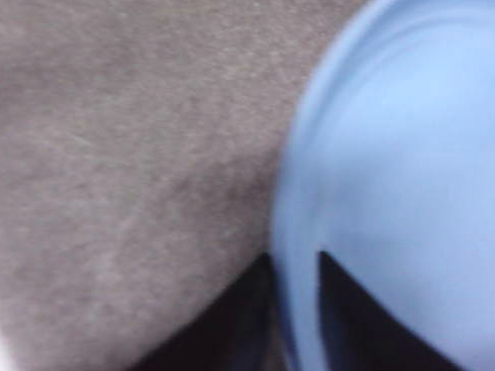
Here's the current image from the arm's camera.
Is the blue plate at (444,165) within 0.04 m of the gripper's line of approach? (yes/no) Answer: No
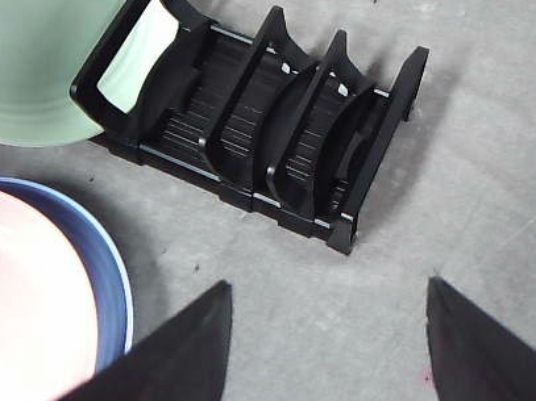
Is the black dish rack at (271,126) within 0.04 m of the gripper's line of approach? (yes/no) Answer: No
